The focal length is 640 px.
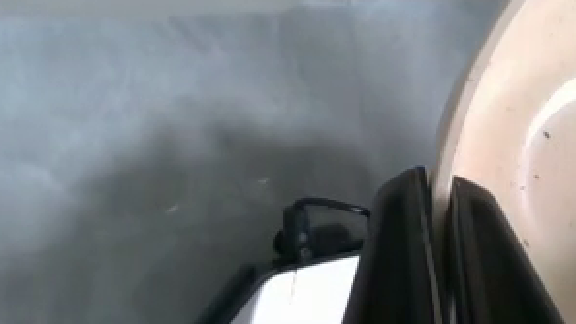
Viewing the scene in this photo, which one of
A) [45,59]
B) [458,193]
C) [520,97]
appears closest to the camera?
[458,193]

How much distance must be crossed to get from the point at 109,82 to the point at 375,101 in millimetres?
308

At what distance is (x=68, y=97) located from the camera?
0.683 m

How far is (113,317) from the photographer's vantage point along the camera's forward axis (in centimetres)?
69.6

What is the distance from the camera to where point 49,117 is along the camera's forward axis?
0.677 m

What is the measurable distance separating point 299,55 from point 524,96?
0.610m

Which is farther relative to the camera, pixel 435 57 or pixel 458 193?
pixel 435 57

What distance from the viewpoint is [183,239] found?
2.356 feet

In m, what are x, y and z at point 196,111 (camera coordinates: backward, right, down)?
(-0.725, -0.097, -0.054)

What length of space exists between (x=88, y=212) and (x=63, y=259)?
2.10 inches

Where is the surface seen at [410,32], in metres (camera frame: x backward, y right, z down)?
(-0.812, 0.157, -0.166)

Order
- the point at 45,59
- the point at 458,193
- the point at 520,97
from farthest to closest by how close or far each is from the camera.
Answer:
the point at 45,59 > the point at 520,97 > the point at 458,193

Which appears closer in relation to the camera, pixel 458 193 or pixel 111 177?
pixel 458 193

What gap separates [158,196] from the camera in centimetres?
71.0

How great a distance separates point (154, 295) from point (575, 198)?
0.597 meters

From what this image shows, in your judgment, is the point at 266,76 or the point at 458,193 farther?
the point at 266,76

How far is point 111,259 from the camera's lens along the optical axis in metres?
0.695

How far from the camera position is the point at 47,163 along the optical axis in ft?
2.219

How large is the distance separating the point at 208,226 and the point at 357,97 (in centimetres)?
23.9

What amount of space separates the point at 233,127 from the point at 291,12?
151mm

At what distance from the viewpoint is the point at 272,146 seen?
0.754 meters

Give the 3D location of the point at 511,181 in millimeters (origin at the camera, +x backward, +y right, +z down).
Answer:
(-170, 62, 5)

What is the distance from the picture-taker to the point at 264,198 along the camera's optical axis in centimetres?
74.9
